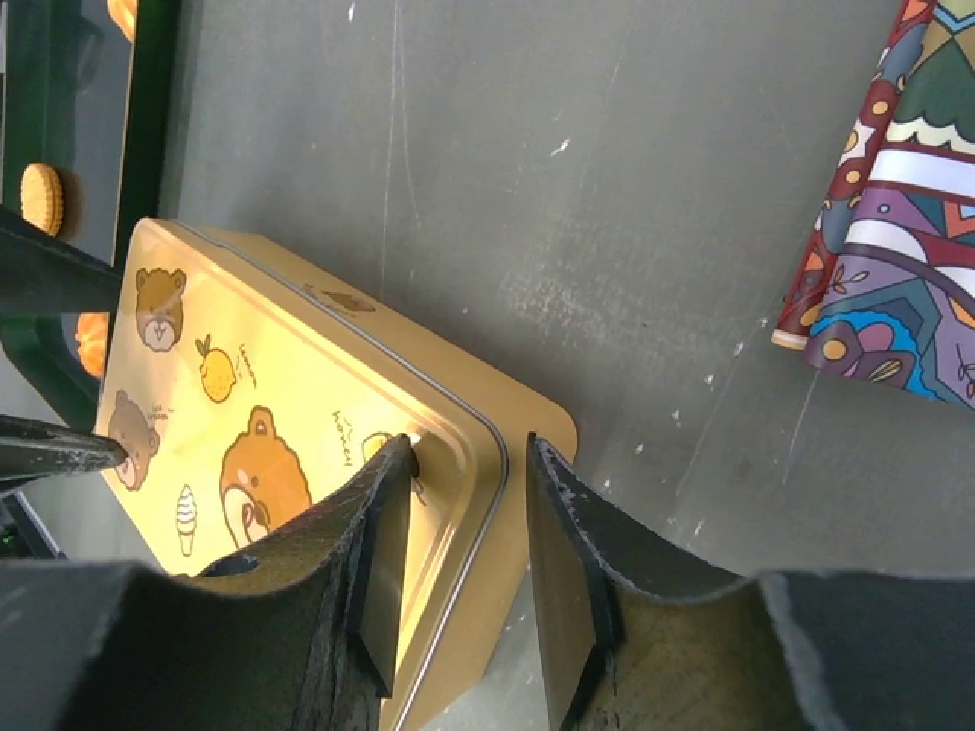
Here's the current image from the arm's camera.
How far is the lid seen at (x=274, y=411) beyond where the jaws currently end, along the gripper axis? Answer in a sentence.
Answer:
For the fingertips to be even with the lid seen at (x=274, y=411), the arm must advance 3 centimetres.
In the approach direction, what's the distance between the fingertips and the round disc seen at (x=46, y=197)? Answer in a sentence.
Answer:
Only counting the approach direction, the round disc seen at (x=46, y=197) is forward of the fingertip plane by 25 centimetres.
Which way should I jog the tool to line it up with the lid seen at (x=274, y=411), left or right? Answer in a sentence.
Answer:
To reach the lid seen at (x=274, y=411), the hand has to go left.
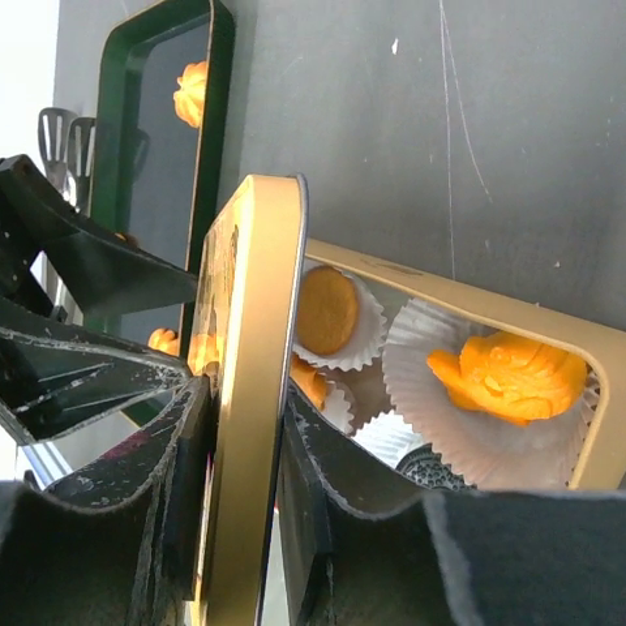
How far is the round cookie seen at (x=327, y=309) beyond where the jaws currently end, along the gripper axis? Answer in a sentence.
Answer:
For the fingertips to be even with the round cookie seen at (x=327, y=309), the arm must advance 8 centimetres.
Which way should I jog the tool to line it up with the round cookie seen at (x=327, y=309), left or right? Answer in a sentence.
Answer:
To reach the round cookie seen at (x=327, y=309), the hand has to go right.
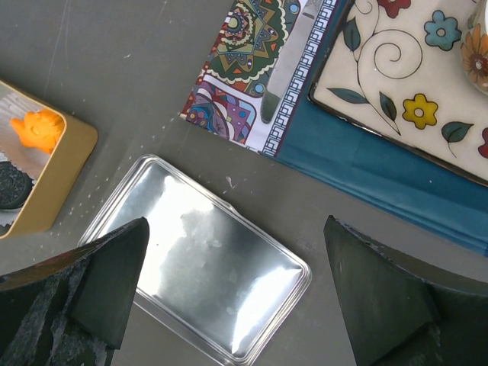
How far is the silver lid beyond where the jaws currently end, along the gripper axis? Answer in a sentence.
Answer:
For the fingertips to be even with the silver lid, the arm must advance 4 centimetres.
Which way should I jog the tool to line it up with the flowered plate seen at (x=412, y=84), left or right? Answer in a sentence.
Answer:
To reach the flowered plate, the hand has to go right.
